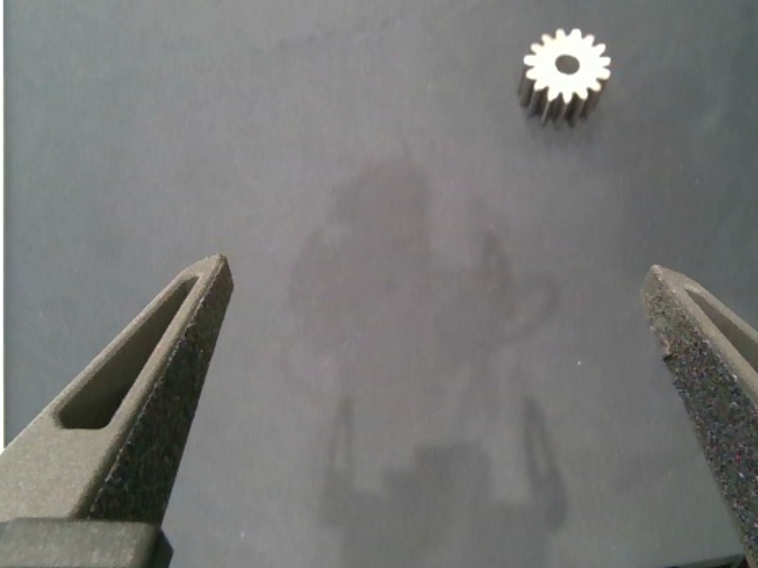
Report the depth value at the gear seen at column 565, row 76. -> 32.2 cm
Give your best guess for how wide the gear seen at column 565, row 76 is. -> 5.0 cm
